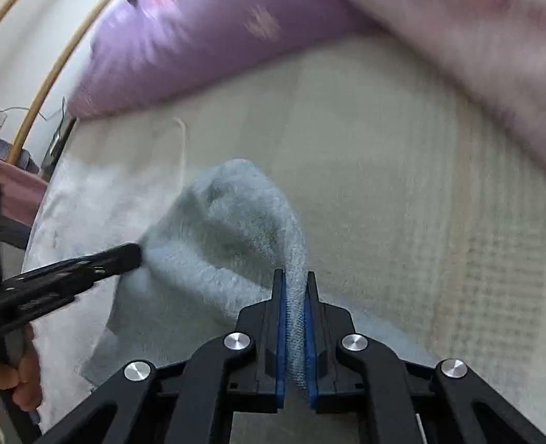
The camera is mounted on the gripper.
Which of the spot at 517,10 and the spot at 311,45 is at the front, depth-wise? spot at 517,10
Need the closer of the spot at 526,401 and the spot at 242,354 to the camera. spot at 242,354
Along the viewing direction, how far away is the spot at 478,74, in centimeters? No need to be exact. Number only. 15
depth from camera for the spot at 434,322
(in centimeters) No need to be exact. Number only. 16
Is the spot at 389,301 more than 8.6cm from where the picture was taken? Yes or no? Yes.
